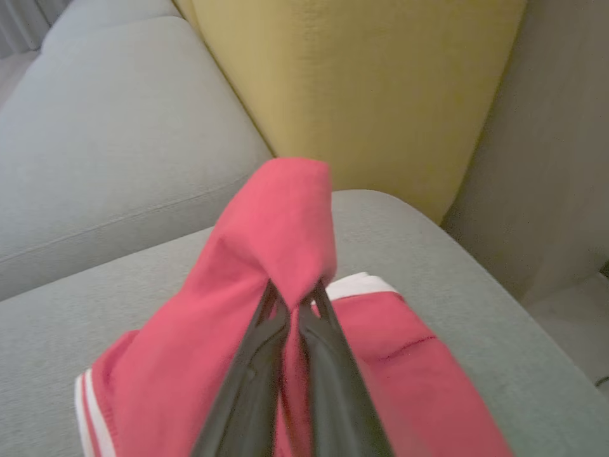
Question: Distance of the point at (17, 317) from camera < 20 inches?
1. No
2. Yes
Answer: 2.

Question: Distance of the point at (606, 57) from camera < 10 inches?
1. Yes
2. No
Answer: 2.

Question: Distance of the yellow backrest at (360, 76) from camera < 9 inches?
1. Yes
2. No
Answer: 2.

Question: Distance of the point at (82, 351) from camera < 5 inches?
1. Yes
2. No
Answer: 2.

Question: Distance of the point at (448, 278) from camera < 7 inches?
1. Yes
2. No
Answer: 2.

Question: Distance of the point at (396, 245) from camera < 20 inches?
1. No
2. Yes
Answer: 2.

